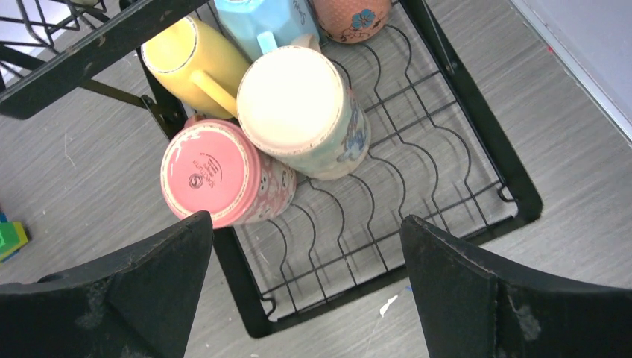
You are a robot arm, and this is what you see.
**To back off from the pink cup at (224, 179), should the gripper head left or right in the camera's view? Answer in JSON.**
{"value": "right"}

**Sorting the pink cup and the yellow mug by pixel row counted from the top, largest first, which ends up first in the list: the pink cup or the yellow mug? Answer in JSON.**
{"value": "the pink cup"}

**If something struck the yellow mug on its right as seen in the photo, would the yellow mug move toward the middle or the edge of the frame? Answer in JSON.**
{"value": "the edge"}

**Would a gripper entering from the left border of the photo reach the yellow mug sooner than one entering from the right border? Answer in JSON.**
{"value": "yes"}

